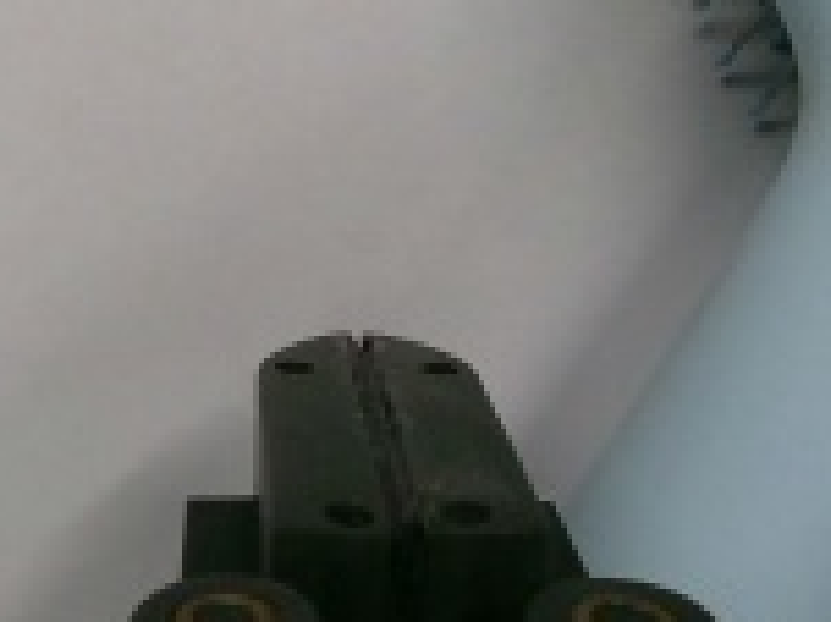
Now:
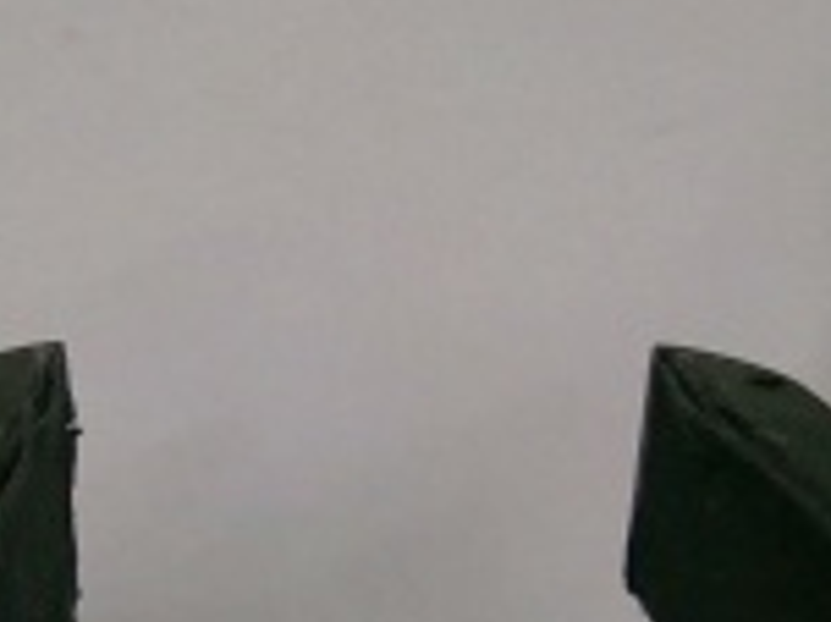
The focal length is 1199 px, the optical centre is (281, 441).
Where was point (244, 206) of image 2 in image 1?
out of view
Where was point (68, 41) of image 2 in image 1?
out of view
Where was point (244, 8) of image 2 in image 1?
out of view
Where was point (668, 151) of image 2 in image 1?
out of view
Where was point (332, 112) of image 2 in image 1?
out of view
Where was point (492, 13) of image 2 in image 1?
out of view
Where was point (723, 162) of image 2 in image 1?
out of view
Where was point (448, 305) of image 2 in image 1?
out of view
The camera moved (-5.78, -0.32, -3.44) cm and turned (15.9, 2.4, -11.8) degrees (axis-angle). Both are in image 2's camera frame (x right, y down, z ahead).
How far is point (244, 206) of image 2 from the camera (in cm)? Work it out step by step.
Same point in image 1: out of view, so can't triangulate
Depth ≈ 20.3 cm
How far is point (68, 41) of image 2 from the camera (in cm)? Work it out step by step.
Same point in image 1: out of view, so can't triangulate
Depth ≈ 22.2 cm
